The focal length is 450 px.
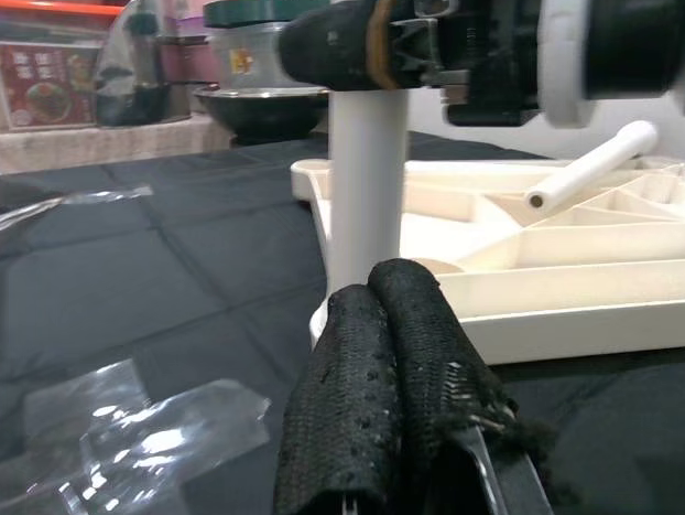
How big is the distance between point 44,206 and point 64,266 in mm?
180

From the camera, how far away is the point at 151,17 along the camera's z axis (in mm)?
1050

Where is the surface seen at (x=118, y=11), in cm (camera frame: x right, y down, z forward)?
(-49.6, -54.5, 99.0)

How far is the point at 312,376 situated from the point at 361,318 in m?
0.014

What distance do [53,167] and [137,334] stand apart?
2.890 ft

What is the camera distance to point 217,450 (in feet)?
0.664

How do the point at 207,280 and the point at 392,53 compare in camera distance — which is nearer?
the point at 392,53

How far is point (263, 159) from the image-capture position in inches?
28.80

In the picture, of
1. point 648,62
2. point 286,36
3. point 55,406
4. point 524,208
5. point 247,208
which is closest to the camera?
point 648,62

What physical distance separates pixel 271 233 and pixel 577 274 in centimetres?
27.8

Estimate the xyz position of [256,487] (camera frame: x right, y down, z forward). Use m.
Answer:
(-0.036, 0.095, 0.185)

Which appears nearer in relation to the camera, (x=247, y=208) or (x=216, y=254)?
(x=216, y=254)

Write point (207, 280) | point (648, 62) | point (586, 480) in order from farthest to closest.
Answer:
point (207, 280) → point (586, 480) → point (648, 62)

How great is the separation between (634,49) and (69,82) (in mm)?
1130

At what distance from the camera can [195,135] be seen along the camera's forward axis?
1139 mm

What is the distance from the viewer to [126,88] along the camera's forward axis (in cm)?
102.9

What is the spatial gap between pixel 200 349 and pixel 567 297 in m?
0.217

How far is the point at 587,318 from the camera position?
24.1 cm

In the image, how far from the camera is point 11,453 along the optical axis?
0.201 metres

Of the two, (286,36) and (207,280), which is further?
(207,280)

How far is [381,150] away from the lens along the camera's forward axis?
17.3 centimetres

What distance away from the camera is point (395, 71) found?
0.146m

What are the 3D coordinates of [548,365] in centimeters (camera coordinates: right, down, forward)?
(11.8, 6.2, 25.3)
